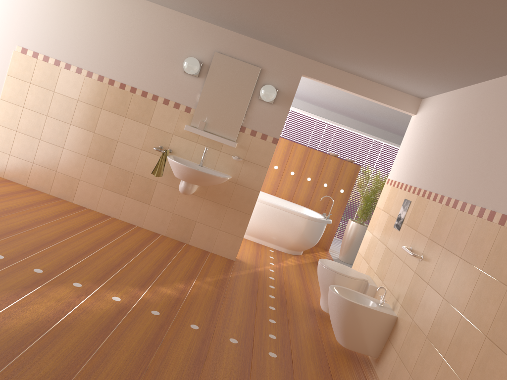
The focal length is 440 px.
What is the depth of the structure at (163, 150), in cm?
449.5
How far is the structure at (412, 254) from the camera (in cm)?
329.8
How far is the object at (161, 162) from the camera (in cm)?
450.5
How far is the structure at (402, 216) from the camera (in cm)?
387.4
